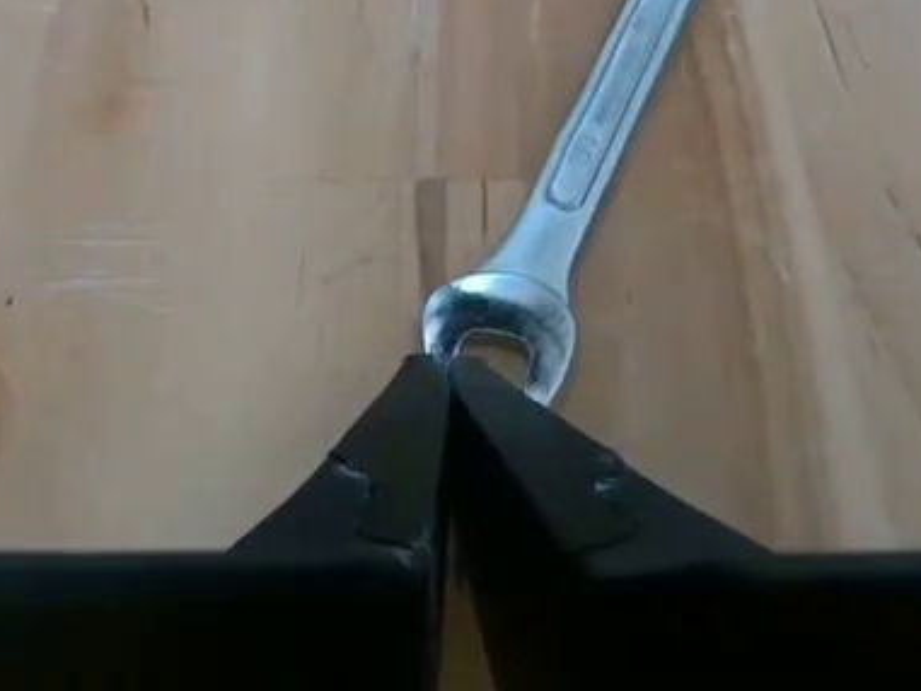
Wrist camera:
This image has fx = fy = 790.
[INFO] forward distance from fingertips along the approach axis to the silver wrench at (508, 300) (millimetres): 12
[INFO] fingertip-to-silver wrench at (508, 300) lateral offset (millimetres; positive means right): +9
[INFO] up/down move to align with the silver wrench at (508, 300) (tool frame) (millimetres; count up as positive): +10
